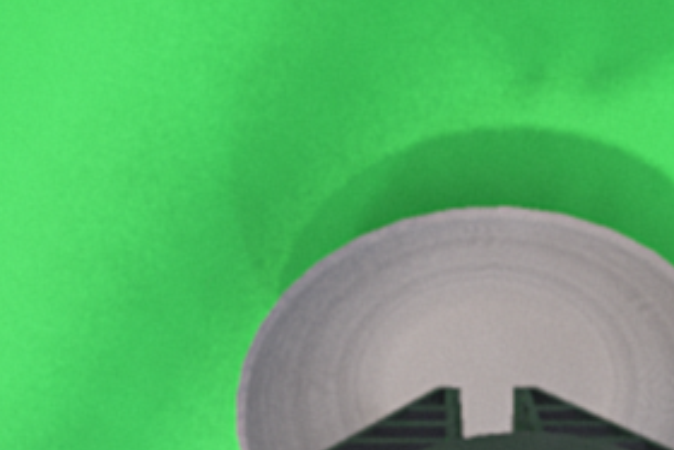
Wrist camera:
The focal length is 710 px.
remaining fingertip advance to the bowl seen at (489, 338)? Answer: 11 cm
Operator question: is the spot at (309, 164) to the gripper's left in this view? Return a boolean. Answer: true
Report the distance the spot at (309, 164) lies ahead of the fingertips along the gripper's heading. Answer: 11 cm
